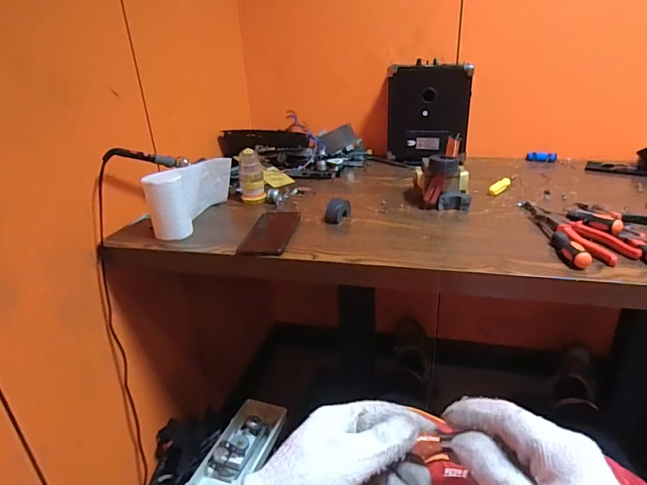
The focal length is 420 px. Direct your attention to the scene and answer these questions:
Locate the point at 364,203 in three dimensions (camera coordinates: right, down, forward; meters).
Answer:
(0.085, -0.078, 0.840)

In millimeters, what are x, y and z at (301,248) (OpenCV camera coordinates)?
(-33, 10, 672)

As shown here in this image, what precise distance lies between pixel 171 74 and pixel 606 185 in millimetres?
933

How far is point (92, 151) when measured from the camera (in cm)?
68.7

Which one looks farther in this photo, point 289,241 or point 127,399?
point 127,399

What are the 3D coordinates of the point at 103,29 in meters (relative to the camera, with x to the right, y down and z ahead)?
(-0.336, -0.329, 0.672)

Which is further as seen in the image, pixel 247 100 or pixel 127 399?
pixel 247 100

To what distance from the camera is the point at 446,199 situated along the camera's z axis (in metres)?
0.782

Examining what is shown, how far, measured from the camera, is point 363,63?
1.075 meters

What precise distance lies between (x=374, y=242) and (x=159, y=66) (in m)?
0.528

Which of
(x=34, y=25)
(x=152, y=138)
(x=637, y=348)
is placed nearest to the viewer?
(x=34, y=25)

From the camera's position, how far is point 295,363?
1.348 metres

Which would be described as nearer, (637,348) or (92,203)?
(92,203)

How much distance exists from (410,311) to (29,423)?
99.6 cm

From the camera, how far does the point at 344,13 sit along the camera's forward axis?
3.373 ft

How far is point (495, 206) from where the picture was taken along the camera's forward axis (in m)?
0.786

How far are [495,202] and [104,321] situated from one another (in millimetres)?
762

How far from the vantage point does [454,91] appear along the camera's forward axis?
97.9cm

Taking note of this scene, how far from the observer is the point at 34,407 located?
0.695 metres

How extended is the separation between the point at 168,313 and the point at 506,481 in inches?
34.12

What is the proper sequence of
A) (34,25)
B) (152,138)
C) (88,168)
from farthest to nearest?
(152,138), (88,168), (34,25)

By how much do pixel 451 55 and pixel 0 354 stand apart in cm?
106.4

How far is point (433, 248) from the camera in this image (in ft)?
2.155
